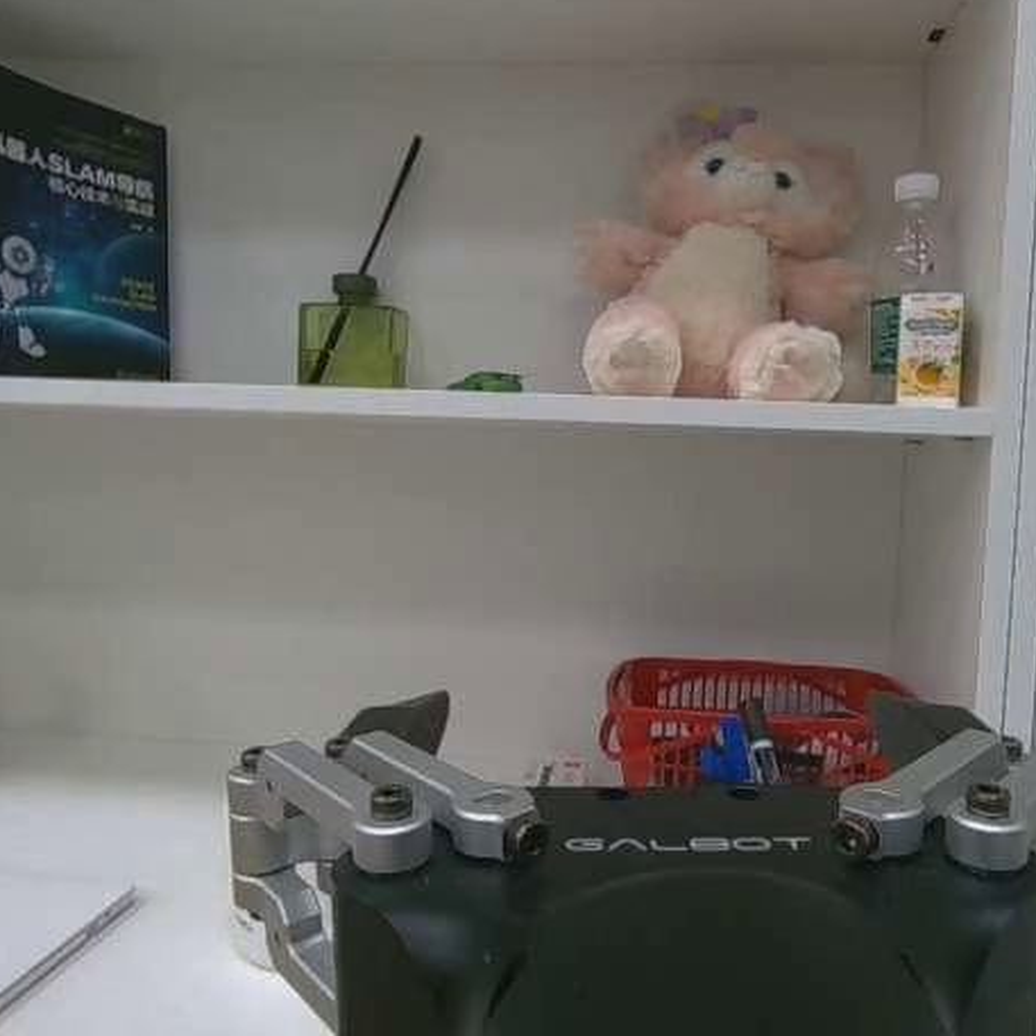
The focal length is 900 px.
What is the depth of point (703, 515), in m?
0.839
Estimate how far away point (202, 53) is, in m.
0.832
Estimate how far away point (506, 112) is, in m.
0.833
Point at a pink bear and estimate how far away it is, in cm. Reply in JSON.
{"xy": [733, 304], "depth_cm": 70.0}
